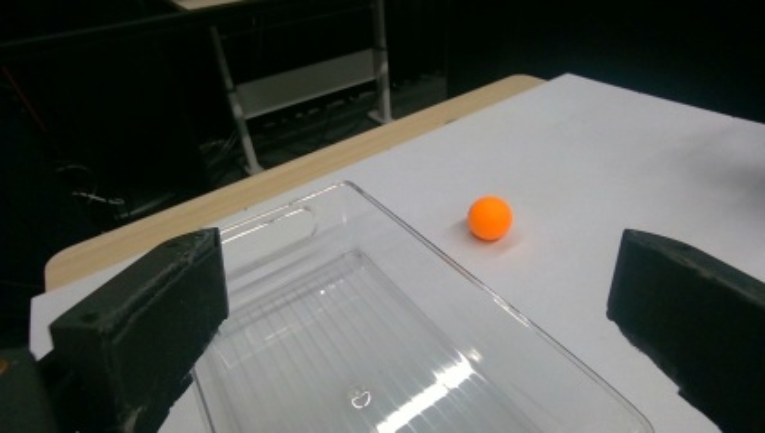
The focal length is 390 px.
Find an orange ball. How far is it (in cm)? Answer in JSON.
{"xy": [489, 215], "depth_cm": 35.4}
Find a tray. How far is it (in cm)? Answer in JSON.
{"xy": [370, 343], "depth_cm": 29.5}
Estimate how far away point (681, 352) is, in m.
0.071
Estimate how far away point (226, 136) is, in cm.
206.0
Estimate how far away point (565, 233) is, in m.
0.377
